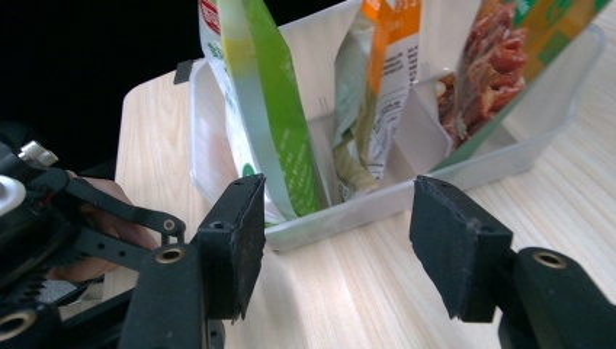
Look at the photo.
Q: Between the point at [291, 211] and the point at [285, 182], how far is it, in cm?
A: I get 1.8 centimetres.
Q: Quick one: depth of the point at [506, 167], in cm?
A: I'd estimate 21.5 centimetres.
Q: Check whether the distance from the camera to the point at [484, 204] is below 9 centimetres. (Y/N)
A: N
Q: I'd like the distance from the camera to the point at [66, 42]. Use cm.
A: That's 76.7 centimetres.
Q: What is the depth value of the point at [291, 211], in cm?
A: That's 18.3 centimetres.
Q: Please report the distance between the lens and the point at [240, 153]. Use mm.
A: I'd estimate 206 millimetres.
